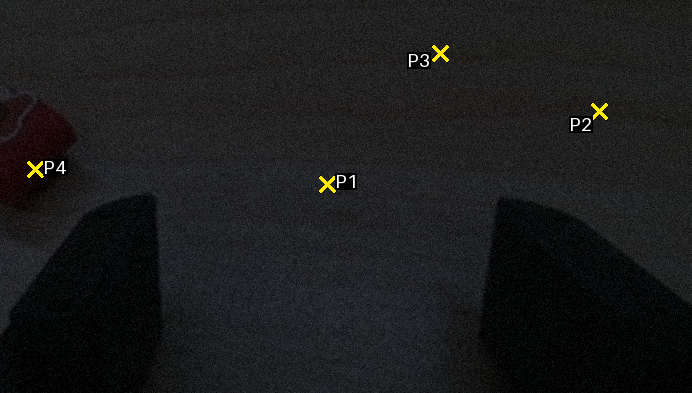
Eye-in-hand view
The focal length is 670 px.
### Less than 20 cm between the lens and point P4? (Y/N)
Y

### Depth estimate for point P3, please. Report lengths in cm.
14.2 cm

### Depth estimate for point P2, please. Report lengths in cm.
13.8 cm

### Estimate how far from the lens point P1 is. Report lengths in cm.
12.2 cm

